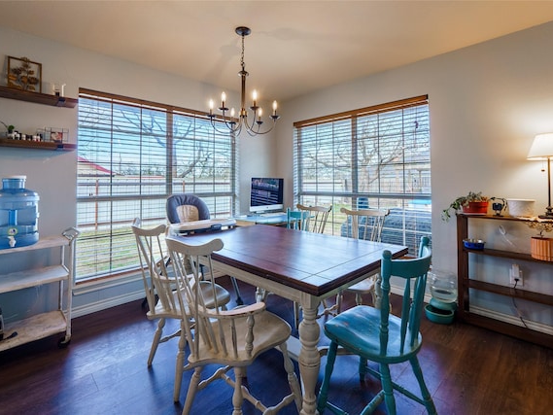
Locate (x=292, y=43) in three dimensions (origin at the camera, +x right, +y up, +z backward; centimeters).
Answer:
(15, 155, -260)

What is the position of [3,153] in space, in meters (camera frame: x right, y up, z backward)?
(-2.29, 0.46, -2.31)

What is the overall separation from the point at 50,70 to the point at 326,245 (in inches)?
114

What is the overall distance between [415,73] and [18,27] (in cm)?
375

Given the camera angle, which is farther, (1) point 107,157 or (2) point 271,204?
(2) point 271,204

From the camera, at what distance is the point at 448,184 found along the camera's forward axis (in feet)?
9.28

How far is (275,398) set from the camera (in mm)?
1666

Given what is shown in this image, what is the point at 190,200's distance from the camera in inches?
121

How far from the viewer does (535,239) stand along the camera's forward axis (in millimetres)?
2170

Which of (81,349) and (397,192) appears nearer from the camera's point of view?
(81,349)

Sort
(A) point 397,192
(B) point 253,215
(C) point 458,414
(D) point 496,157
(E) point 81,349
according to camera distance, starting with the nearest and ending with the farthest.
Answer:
1. (C) point 458,414
2. (E) point 81,349
3. (D) point 496,157
4. (A) point 397,192
5. (B) point 253,215

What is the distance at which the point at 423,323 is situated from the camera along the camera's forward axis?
2.59 meters

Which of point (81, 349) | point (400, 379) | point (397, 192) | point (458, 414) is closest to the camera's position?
point (458, 414)

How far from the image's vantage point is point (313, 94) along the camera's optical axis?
397cm

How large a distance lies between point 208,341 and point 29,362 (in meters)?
1.70

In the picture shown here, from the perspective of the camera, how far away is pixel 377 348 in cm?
128

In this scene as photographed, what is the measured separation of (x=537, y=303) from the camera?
93.2 inches

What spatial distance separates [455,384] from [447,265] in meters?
1.36

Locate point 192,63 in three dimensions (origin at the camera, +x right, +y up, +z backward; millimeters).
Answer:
(-917, 1576, -3026)

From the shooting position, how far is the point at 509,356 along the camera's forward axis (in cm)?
207

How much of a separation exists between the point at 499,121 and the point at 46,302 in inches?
176

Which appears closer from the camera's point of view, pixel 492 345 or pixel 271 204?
pixel 492 345

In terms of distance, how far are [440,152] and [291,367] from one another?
2.58 metres
